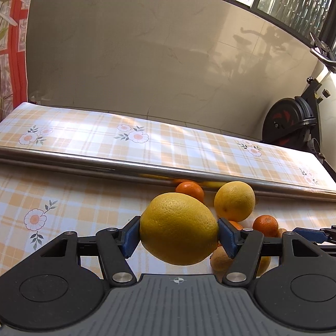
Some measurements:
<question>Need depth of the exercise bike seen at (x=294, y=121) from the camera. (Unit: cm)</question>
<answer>104.9 cm</answer>
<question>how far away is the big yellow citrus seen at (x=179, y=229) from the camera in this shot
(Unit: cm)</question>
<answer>11.4 cm</answer>
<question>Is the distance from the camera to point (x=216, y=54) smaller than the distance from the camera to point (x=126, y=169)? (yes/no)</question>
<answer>No</answer>
